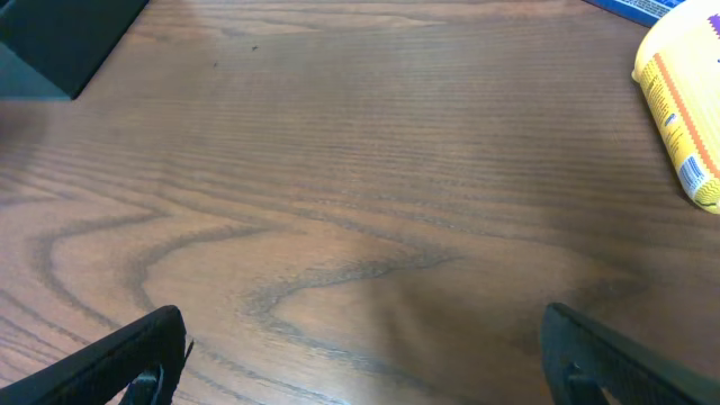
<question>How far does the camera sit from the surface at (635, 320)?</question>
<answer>Roughly 6.0 in.</answer>
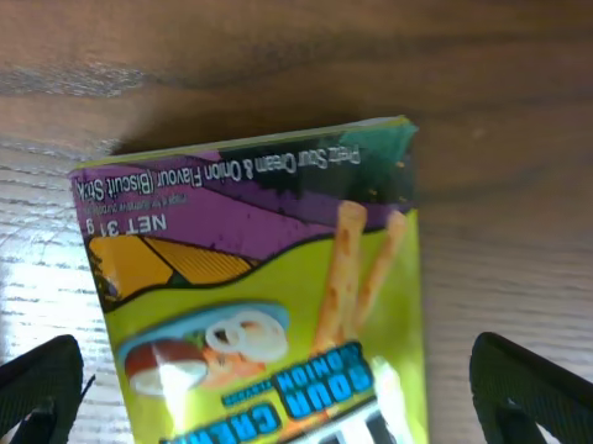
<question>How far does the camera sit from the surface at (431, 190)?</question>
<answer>Roughly 4.9 in.</answer>
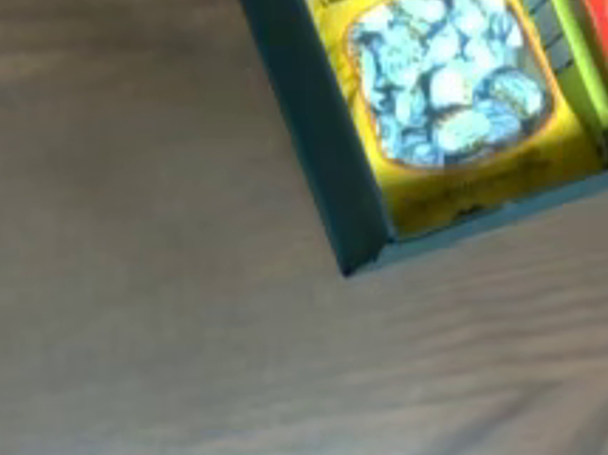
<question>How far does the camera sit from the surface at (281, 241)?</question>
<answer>Roughly 15.7 in.</answer>
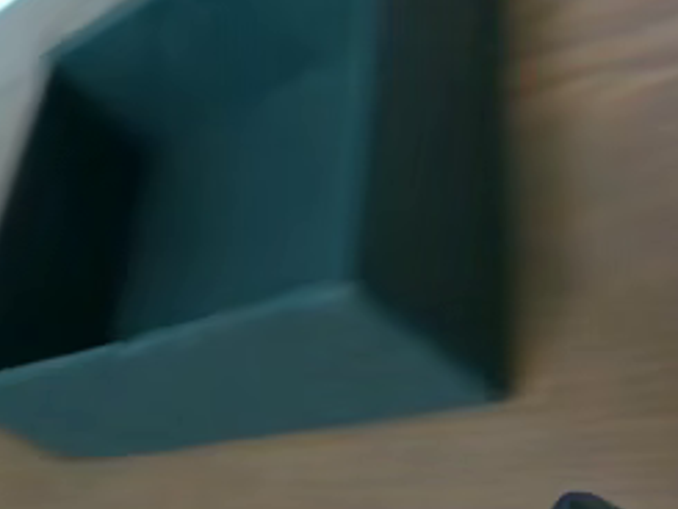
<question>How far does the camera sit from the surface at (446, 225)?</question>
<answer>Roughly 10.9 in.</answer>
